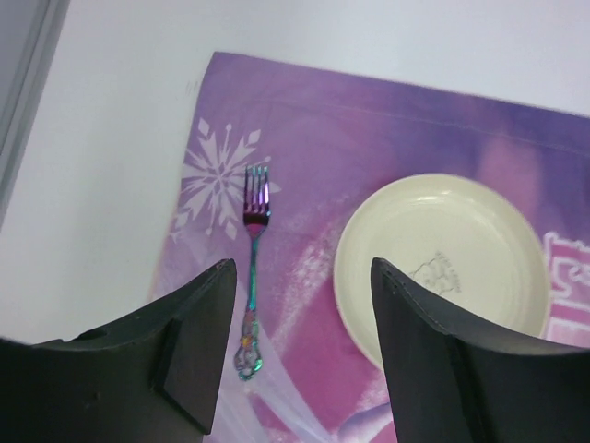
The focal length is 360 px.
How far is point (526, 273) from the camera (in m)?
0.351
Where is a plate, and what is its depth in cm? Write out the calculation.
Pixel: (449, 231)
Opposite edges: (333, 283), (539, 243)
Size in pixels = √((539 - 333)² + (283 - 243)²) = 210 px
Real size ≈ 21.2 cm
Distance = focal length × real size / size in pixels = 360 × 21.2 / 210 = 36.3 cm
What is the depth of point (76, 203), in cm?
36.7
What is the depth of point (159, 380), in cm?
7.4
